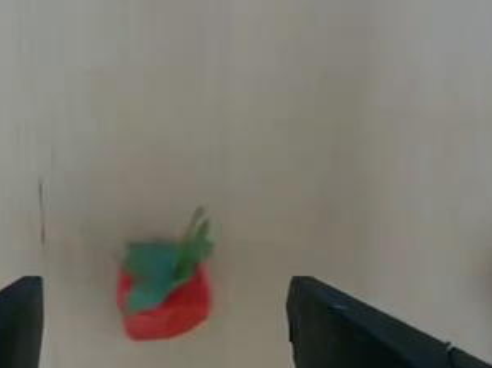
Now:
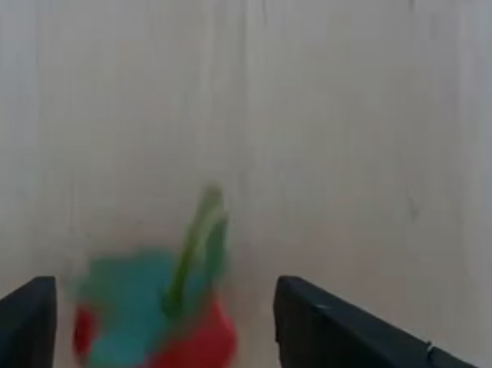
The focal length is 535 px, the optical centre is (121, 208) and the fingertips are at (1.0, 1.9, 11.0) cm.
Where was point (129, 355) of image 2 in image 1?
[149, 304]
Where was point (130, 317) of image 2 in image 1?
[151, 279]
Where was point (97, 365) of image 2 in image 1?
[131, 309]
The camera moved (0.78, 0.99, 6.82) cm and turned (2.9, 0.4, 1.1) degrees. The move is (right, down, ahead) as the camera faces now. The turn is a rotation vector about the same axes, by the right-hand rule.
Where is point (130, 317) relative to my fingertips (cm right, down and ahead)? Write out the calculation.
In image 1: (151, 279)
Lens distortion: small
With the camera's turn undone = (151, 279) rotated by (-2.9, -0.4, -1.1) degrees = (149, 306)
Disparity in x = 149 - 130 = 19 px
Pixels from centre = 149 - 121 = 28 px
Depth = (focal length × move right - pixels from centre × move ahead) / disparity = (535 × 0.78 - 28 × 6.82) / 19 = (417.3 - 190.96) / 19 = 226.34 / 19 = 11.9 cm
Right of the camera = (x - centre x) × depth / focal length = (130 - 121) × 11.9 / 535 = 0.2 cm
Down from the camera = (y - centre y) × depth / focal length = (317 - 208) × 11.9 / 535 = 2.4 cm
Offset = (right, down, depth) - fingertips = (0.2, 2.4, 11.9) - (1.0, 1.9, 11.0) = (-0.8, 0.5, 0.9) cm
If I closed now, would that point be between the fingertips? maybe
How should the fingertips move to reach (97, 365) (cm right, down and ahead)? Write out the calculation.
In image 1: (131, 309)
Lens distortion: small
With the camera's turn undone = (131, 309) rotated by (-2.9, -0.4, -1.1) degrees = (130, 337)
Disparity in x = 130 - 97 = 33 px
Pixels from centre = 130 - 121 = 9 px
Depth = (focal length × move right - pixels from centre × move ahead) / disparity = (535 × 0.78 - 9 × 6.82) / 33 = (417.3 - 61.38) / 33 = 355.92 / 33 = 10.8 cm
Right of the camera = (x - centre x) × depth / focal length = (97 - 121) × 10.8 / 535 = -0.5 cm
Down from the camera = (y - centre y) × depth / focal length = (365 - 208) × 10.8 / 535 = 3.2 cm
Offset = (right, down, depth) - fingertips = (-0.5, 3.2, 10.8) - (1.0, 1.9, 11.0) = (-1.5, 1.3, -0.2) cm
If I closed now, would that point be between the fingertips? maybe
